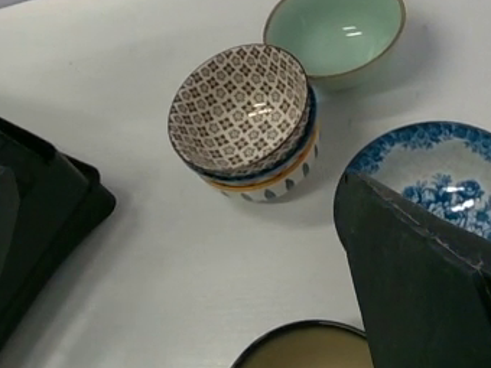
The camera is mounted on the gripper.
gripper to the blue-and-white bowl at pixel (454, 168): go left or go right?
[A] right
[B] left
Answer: [A]
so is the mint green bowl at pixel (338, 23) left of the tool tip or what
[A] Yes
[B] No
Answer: [B]
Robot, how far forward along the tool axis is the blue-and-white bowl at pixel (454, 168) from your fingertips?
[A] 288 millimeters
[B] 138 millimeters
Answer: [B]
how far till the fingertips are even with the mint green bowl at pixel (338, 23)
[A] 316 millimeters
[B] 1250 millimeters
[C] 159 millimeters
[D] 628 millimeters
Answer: [A]
